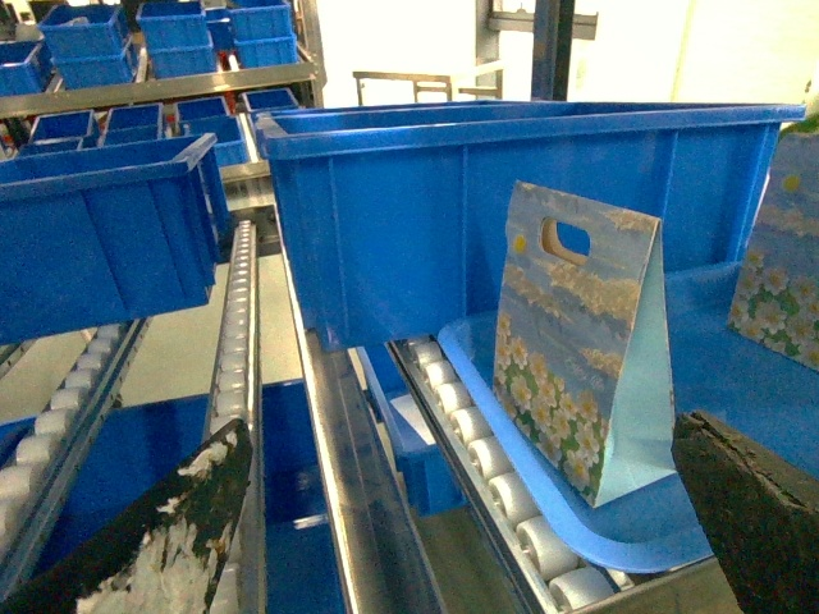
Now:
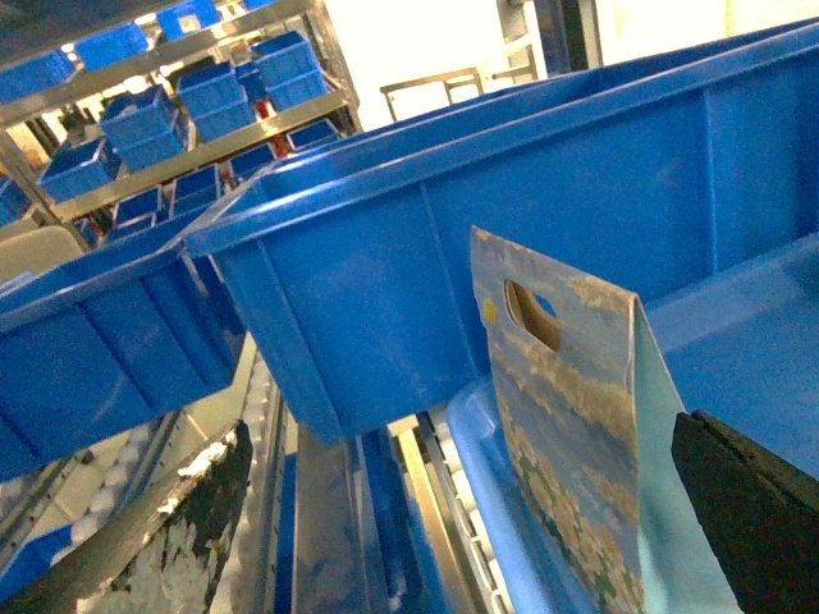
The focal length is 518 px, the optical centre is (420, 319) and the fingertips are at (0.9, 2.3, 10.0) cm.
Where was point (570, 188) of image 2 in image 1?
[565, 180]
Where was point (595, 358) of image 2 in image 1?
[617, 264]
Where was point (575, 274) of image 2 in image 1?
[613, 209]
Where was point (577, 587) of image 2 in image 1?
[538, 459]
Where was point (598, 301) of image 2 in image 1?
[630, 224]
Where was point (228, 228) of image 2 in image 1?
[309, 141]
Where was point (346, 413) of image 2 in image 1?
[354, 326]
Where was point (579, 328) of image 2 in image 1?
[608, 244]
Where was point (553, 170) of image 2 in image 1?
[558, 162]
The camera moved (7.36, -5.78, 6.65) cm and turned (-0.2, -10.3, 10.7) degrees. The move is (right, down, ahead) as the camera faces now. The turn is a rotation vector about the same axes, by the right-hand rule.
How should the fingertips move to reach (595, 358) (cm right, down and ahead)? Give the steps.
In image 1: (617, 264)
Lens distortion: small
With the camera's turn undone = (617, 264) rotated by (0.2, 10.3, -10.7) degrees = (717, 209)
Disparity in y = 209 - 358 = -149 px
Pixels from centre = 209 - 319 = -110 px
Depth = (focal length * move down - pixels from centre * move ahead) / disparity = (518 * (-5.78) - (-110) * 6.65) / (-149) = (-2994.04 - (-731.5)) / (-149) = -2262.54 / (-149) = 15.2 cm
Right of the camera = (x - centre x) * depth / focal length = (595 - 420) * 15.2 / 518 = 5.1 cm
Down from the camera = (y - centre y) * depth / focal length = (358 - 319) * 15.2 / 518 = 1.1 cm
From the fingertips = (right, down, depth) - fingertips = (5.1, 1.1, 15.2) - (0.9, 2.3, 10.0) = (4.2, -1.2, 5.2) cm
Between the fingers? no
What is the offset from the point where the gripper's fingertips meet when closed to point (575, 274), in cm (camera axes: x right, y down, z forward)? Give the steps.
In image 1: (613, 209)
Lens distortion: small
With the camera's turn undone = (613, 209) rotated by (0.2, 10.3, -10.7) degrees = (700, 152)
Disparity in x = 700 - 575 = 125 px
Pixels from centre = 700 - 420 = 280 px
Depth = (focal length * move right - pixels from centre * move ahead) / disparity = (518 * 7.36 - 280 * 6.65) / 125 = (3812.48 - 1862) / 125 = 1950.48 / 125 = 15.6 cm
Right of the camera = (x - centre x) * depth / focal length = (575 - 420) * 15.6 / 518 = 4.7 cm
Down from the camera = (y - centre y) * depth / focal length = (274 - 319) * 15.6 / 518 = -1.4 cm
From the fingertips = (right, down, depth) - fingertips = (4.7, -1.4, 15.6) - (0.9, 2.3, 10.0) = (3.8, -3.7, 5.6) cm
Between the fingers? no
